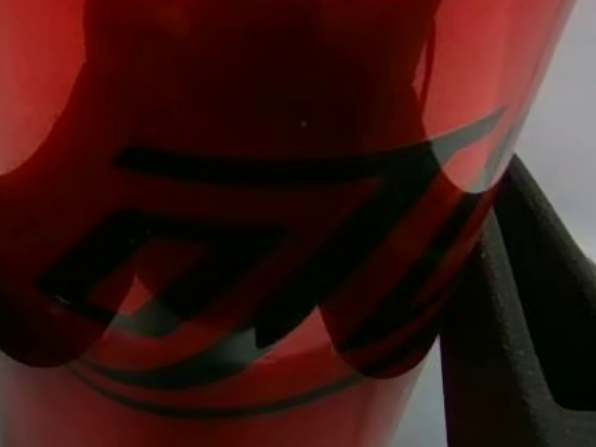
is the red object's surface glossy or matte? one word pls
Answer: Glossy
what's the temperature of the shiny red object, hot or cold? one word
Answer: Unknown
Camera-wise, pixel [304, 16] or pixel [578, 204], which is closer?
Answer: pixel [304, 16]
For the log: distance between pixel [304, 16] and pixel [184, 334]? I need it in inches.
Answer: 1.5 inches
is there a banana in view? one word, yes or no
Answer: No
